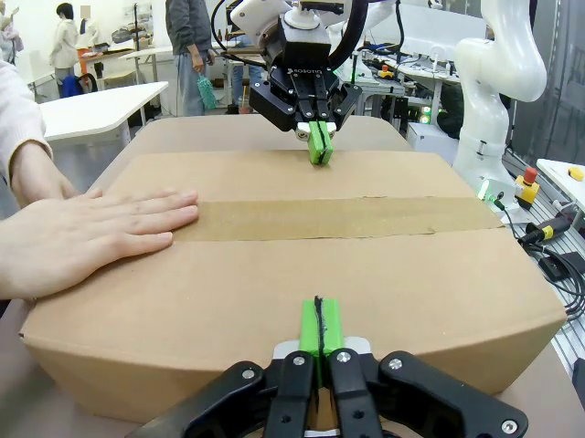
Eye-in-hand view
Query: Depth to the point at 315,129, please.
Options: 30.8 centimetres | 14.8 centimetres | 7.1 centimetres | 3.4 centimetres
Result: 30.8 centimetres
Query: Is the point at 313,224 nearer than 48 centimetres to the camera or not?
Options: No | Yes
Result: Yes
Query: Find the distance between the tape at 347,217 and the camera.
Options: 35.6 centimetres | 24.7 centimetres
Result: 24.7 centimetres
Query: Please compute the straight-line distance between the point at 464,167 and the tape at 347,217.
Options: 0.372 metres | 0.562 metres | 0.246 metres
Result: 0.562 metres
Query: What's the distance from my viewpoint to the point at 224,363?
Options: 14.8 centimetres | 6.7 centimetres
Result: 14.8 centimetres
